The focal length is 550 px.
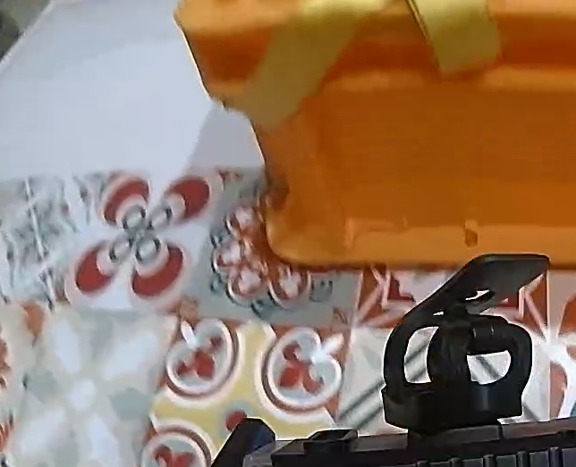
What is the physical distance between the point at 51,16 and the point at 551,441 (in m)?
0.68

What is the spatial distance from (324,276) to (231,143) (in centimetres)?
12.5

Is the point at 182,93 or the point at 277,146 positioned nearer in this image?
the point at 277,146

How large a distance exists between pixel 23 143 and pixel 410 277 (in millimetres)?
352

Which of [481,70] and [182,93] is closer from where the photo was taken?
[481,70]

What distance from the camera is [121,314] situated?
0.29 meters

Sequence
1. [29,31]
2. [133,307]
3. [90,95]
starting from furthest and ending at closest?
[29,31], [90,95], [133,307]

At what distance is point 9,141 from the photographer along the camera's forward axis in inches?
17.38

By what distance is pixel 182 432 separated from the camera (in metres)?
0.24

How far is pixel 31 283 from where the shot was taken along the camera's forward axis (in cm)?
33.1

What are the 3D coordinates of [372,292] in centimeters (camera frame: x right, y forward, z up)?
(4.1, 26.2, -2.8)

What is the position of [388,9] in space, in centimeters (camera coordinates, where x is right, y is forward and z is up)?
(2.6, 14.8, 6.5)

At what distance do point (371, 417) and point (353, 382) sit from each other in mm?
18

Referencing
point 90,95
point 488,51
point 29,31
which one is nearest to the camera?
point 488,51

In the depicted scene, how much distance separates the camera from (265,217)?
0.31 m

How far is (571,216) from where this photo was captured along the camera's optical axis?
0.23 meters

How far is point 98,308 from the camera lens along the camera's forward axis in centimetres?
30.2

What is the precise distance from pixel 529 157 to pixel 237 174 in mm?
183

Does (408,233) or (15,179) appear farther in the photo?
(15,179)

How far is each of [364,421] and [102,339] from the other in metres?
0.15

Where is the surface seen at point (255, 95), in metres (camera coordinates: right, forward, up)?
(-0.012, 0.182, 0.046)

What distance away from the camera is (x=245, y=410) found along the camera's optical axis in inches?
9.58

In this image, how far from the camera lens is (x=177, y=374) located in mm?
264
